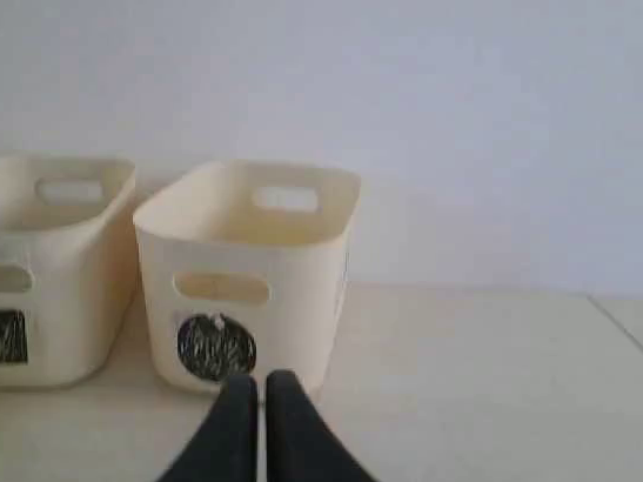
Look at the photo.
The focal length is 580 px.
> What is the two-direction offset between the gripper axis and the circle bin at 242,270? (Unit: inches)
0.5in left and 3.6in down
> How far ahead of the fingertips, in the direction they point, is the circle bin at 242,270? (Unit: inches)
12.0in
